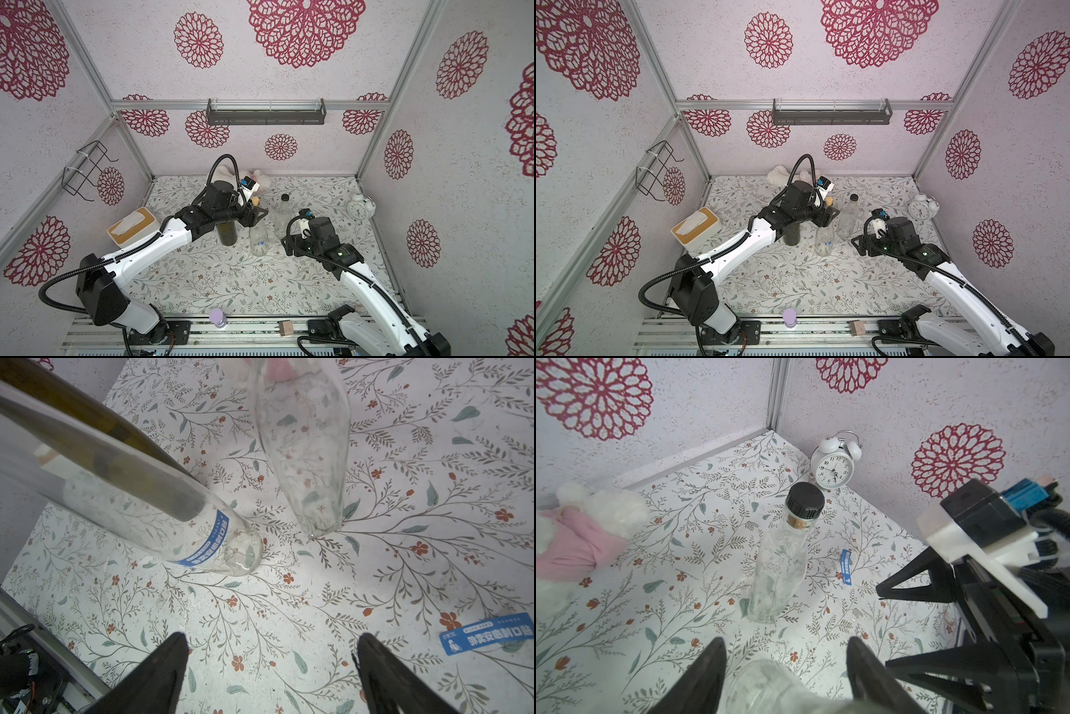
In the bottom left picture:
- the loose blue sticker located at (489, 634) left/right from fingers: 21.9 cm right.
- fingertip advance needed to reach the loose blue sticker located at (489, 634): 7.6 cm.
